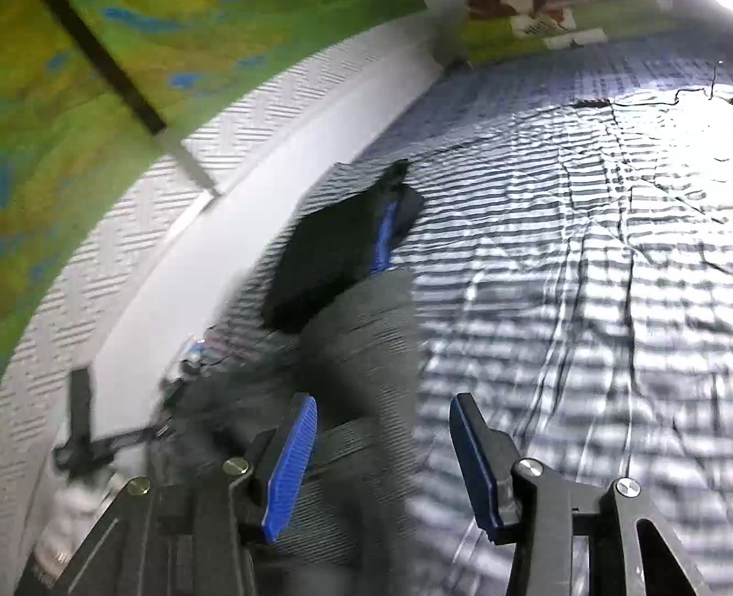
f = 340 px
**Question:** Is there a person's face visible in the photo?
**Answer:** No, there is no face in view.

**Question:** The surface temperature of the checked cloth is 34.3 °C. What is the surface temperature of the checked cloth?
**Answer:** 34.3 °C

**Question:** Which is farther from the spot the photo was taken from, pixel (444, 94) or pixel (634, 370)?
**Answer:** pixel (444, 94)

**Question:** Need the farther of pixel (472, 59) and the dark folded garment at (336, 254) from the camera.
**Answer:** pixel (472, 59)

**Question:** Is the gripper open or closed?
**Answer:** It is open.

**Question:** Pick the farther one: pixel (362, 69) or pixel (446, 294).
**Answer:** pixel (362, 69)

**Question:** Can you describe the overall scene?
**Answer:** A gripper with blue-lined fingers is over a bed or similar surface covered in a wrinkled checked cloth. Dark grey fabric lies near the fingers, with a black item that has a blue edge just beyond it. On the left are a white textured border and a green and yellow patterned surface, and parts of the view are blurred.

